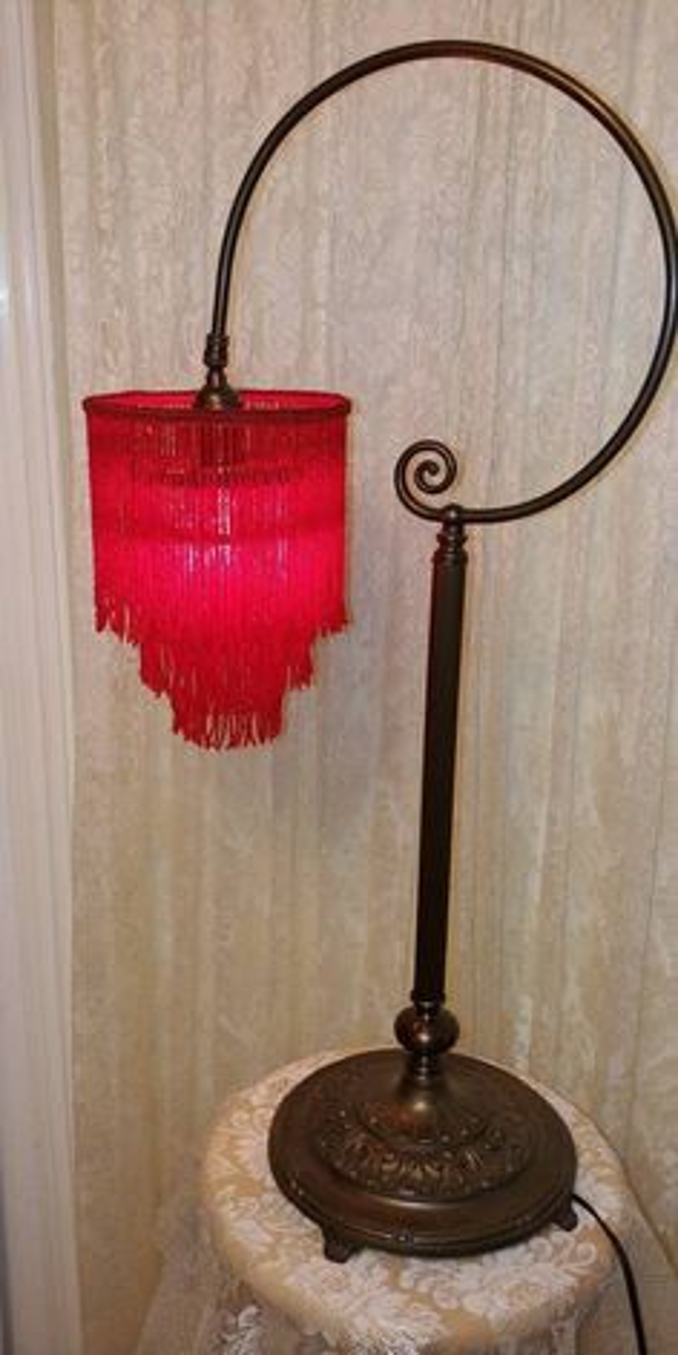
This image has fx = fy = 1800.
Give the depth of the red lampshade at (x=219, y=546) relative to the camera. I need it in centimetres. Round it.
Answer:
Approximately 104 centimetres.
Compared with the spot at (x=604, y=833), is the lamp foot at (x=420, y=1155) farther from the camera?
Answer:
no
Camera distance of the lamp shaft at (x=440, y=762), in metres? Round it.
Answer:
It's about 1.14 metres away.
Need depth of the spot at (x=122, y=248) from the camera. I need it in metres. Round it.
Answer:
It's 1.27 metres away.
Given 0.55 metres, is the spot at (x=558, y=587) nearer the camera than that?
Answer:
no
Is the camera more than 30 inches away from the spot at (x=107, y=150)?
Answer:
yes
